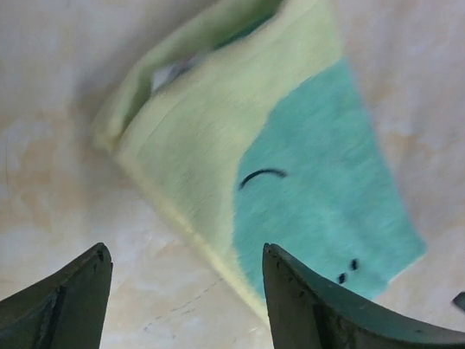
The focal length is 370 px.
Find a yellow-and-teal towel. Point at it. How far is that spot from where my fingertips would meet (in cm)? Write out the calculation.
Where the fingertips would meet: pixel (186, 254), depth ≈ 14.9 cm
Yellow-and-teal towel: pixel (245, 148), depth ≈ 20.8 cm
Ahead = object depth − fingertip depth = 20.8 − 14.9 = 5.9 cm
Right of the fingertips ≈ 3.3 cm
Down from the fingertips ≈ -5.1 cm
Total distance = √(ahead² + right² + down²) = √(5.9² + 3.3² + (-5.1)²) = 8.5 cm
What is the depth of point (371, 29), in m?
0.226
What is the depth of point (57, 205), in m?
0.184
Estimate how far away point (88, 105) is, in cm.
17.5
